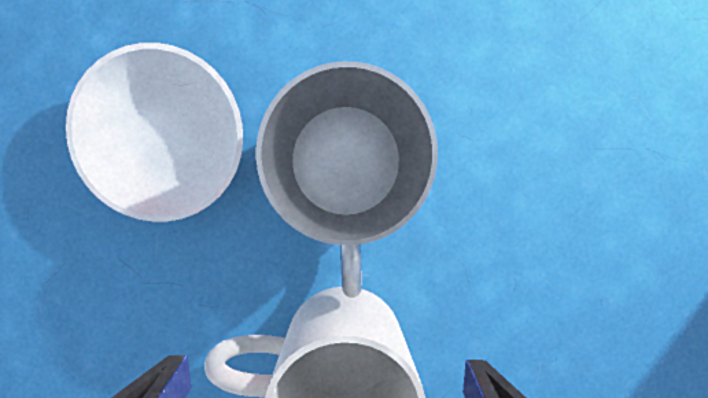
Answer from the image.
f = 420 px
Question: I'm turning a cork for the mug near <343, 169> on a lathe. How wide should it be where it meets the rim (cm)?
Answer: 7.4 centimetres

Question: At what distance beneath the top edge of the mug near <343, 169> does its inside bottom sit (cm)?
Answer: 6.8 centimetres

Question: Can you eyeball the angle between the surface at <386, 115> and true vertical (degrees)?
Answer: 9 deg

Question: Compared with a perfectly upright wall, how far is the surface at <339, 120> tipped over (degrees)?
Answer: 90 deg

